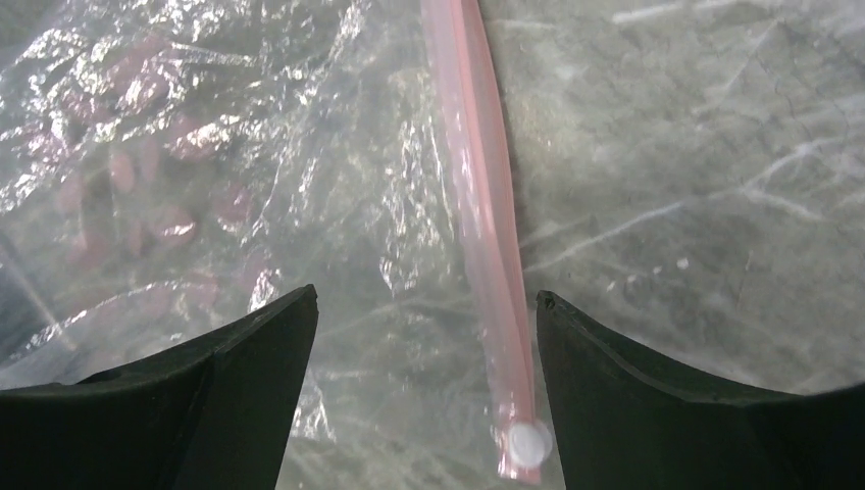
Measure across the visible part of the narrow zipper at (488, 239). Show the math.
Real span: about 2.6 cm
Opposite edges: (462, 244), (516, 235)
Span in the image = sqrt((516 - 462)^2 + (244 - 235)^2) = 55 px
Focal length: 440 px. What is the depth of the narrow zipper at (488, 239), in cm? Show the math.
Distance = focal length * real span / span in the image = 440 * 2.6 / 55 = 20.8 cm
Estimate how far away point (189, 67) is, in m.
0.24
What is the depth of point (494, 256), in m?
0.20
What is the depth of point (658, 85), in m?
0.17
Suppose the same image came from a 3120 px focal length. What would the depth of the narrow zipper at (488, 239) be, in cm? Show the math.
Distance = focal length * real span / span in the image = 3120 * 2.6 / 55 = 147.5 cm
